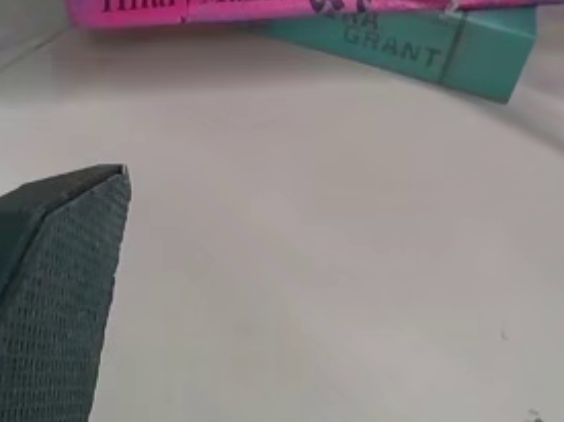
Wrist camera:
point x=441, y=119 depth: 28.7 cm.
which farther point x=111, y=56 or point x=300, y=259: Point x=111, y=56.
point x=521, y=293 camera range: 23.6 cm.
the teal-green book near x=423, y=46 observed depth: 29.0 cm.
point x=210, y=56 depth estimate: 29.2 cm.
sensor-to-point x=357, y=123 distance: 28.0 cm.
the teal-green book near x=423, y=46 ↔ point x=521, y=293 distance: 10.2 cm.
